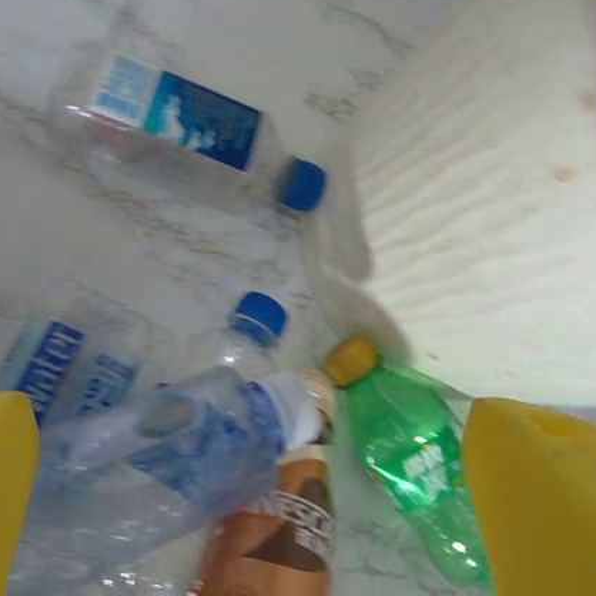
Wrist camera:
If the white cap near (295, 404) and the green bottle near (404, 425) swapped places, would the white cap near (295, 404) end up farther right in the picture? yes
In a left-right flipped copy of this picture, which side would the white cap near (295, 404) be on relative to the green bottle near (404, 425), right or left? right
